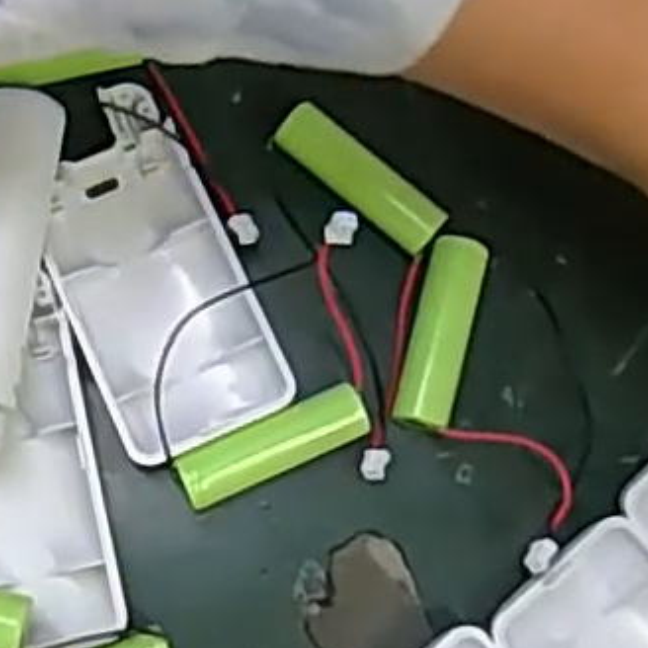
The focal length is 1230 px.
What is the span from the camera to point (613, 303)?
1.114ft

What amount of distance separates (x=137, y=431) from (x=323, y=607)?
6.5 centimetres

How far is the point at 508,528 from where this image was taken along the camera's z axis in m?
0.32

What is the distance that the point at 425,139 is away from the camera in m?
0.34

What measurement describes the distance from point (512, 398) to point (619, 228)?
5.6cm

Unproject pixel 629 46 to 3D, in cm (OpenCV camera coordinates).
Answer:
(5.5, -5.1, 23.2)

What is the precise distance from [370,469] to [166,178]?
9.3cm

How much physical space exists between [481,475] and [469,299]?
45mm

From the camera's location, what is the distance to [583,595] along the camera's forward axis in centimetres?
31.9

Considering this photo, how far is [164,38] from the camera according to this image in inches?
8.83

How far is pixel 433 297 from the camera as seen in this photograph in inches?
12.74

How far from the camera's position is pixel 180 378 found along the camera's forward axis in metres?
0.32

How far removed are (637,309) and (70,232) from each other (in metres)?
0.15

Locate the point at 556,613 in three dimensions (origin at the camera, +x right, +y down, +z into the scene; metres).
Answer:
(0.057, 0.072, 0.317)

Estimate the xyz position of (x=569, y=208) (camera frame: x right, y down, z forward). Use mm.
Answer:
(66, -32, 344)

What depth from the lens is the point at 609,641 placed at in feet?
1.04

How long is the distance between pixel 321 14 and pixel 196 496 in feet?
0.43

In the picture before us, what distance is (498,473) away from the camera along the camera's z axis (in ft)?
1.07
